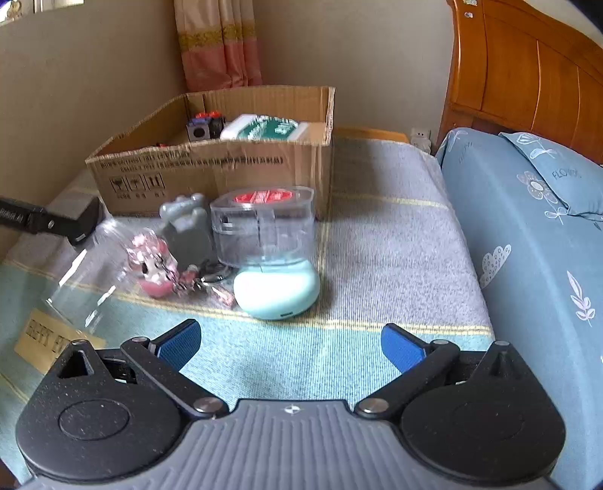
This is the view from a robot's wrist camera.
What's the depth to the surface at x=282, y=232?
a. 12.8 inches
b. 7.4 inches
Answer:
b
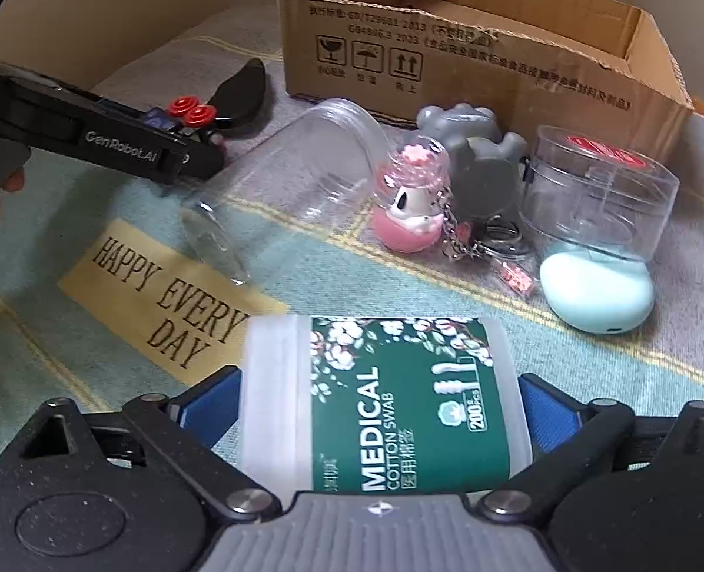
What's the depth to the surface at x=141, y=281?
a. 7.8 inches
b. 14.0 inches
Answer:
a
